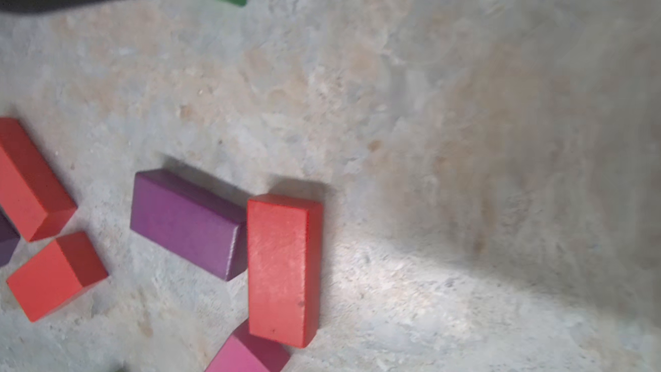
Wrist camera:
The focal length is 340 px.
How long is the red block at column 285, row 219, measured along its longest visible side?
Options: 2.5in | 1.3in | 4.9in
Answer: 2.5in
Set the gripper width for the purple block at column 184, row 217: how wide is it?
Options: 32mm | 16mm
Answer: 32mm
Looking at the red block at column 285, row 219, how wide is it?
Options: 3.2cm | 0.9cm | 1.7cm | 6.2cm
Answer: 3.2cm
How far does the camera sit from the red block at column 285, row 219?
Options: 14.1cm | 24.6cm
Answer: 14.1cm
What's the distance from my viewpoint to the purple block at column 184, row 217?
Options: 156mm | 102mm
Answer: 156mm
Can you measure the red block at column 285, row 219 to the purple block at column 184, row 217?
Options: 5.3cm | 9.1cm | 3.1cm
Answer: 5.3cm
